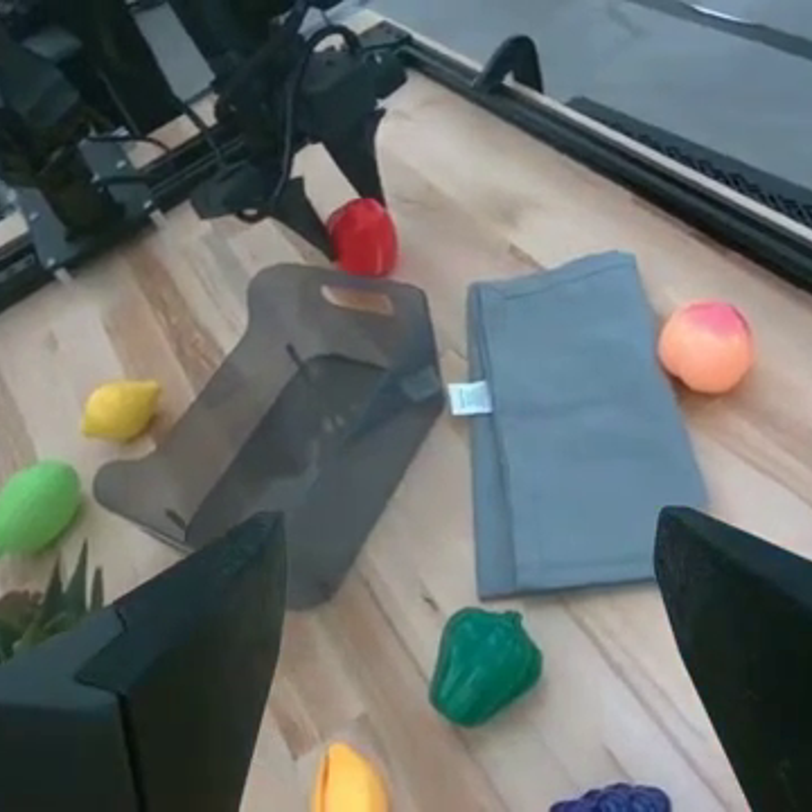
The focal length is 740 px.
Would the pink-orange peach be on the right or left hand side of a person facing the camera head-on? left
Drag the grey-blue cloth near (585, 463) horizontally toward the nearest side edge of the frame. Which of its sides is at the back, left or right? left
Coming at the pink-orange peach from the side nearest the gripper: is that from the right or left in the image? left
